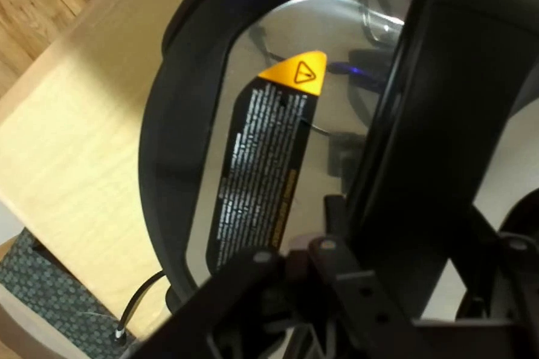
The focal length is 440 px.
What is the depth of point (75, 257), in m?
0.57
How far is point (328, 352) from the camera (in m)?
0.11
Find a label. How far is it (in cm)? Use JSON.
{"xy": [275, 106], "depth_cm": 19.1}
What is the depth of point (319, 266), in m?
0.12
